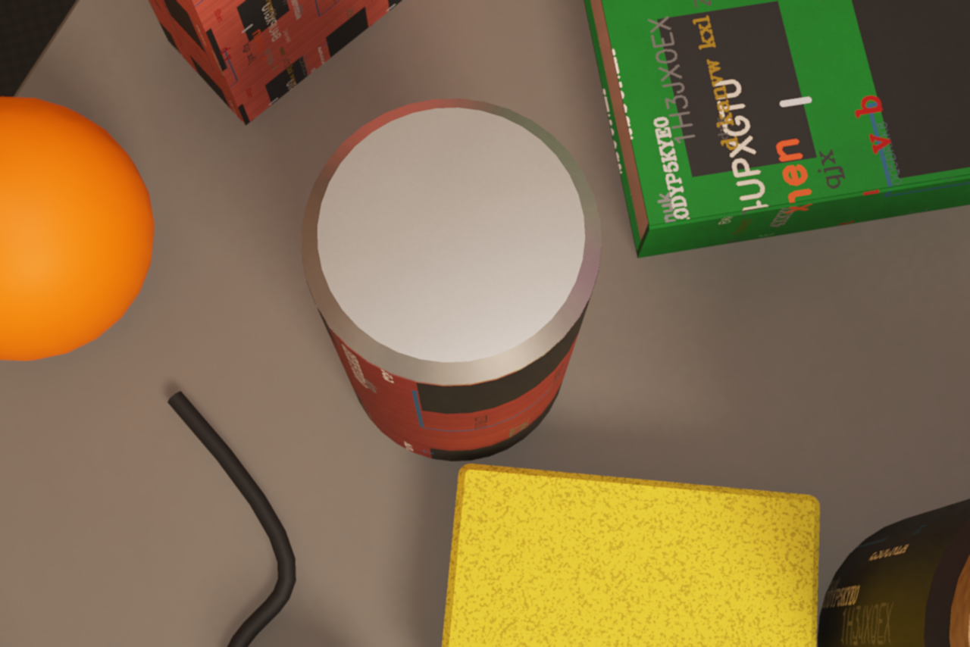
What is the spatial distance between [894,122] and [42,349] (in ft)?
0.84

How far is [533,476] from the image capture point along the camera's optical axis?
0.36m

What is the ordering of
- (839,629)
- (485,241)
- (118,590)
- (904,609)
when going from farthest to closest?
(118,590) → (839,629) → (904,609) → (485,241)

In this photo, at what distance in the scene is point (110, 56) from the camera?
42.2 centimetres

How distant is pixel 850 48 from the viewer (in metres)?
0.39

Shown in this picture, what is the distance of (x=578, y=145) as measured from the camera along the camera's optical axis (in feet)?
1.36

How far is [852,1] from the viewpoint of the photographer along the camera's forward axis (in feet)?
1.30

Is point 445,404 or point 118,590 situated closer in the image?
point 445,404

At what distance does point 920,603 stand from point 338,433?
0.581ft

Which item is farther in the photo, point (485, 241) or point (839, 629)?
point (839, 629)

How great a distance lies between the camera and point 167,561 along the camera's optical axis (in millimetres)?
382

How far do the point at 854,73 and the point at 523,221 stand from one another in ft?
0.53

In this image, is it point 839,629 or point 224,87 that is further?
point 224,87

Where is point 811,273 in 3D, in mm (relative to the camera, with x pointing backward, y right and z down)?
(-406, 103, -16)

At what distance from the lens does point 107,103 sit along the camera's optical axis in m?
0.42

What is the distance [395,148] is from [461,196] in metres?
0.02

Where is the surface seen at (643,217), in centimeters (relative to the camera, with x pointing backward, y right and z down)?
(-39.7, 4.9, -3.2)

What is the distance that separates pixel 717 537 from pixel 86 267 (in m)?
0.19

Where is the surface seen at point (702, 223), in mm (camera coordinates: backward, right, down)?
(-382, 64, -29)

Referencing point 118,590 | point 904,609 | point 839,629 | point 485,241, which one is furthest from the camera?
point 118,590

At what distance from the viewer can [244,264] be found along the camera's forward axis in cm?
40.5

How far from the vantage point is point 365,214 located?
28.0 cm
